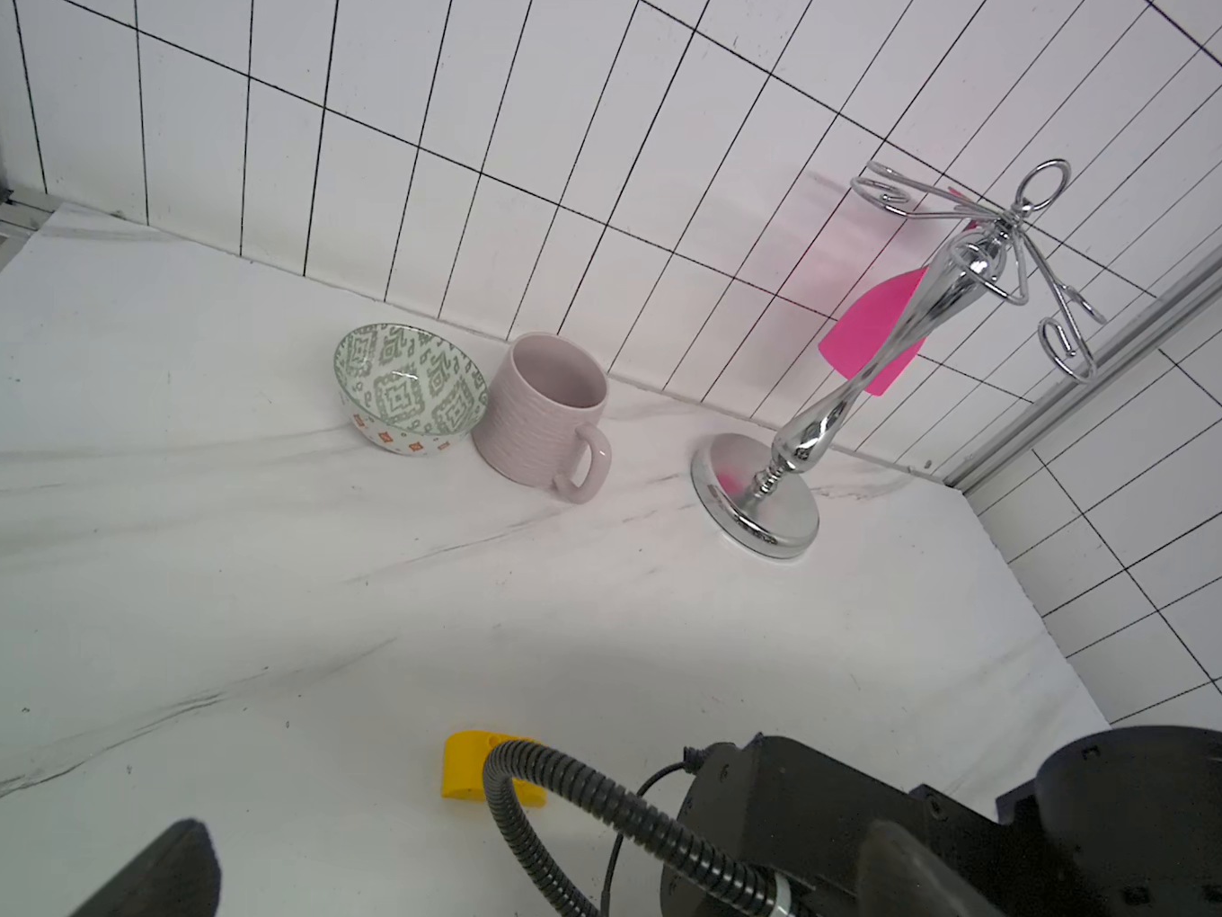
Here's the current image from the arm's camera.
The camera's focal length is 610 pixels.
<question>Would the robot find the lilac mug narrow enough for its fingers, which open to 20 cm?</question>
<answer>yes</answer>
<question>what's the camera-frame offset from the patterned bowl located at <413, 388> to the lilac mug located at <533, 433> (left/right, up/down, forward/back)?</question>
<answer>9.7 cm right, 3.6 cm down and 1.3 cm back</answer>
